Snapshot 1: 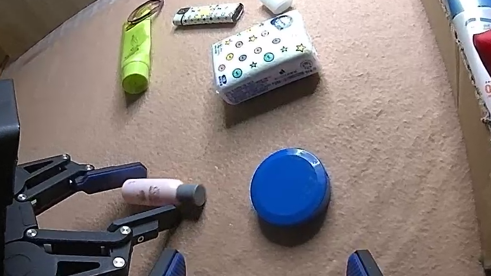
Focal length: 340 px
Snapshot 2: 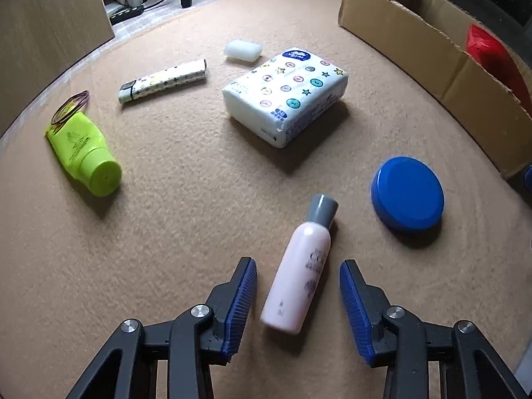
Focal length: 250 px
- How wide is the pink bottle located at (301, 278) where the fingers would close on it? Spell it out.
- Two centimetres
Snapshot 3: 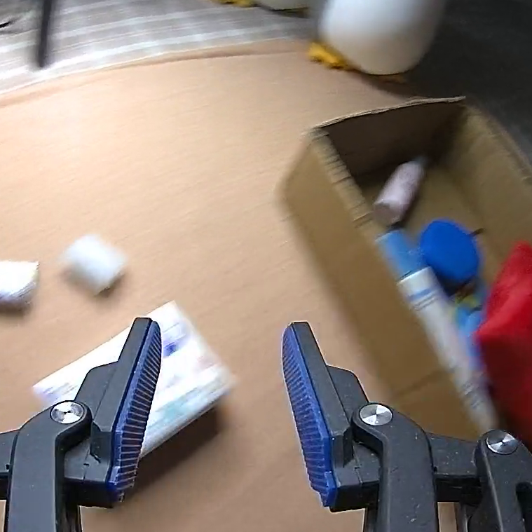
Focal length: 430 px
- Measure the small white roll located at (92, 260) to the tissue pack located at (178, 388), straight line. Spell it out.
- Eight centimetres
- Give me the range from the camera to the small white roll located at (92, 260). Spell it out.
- Twenty-two centimetres
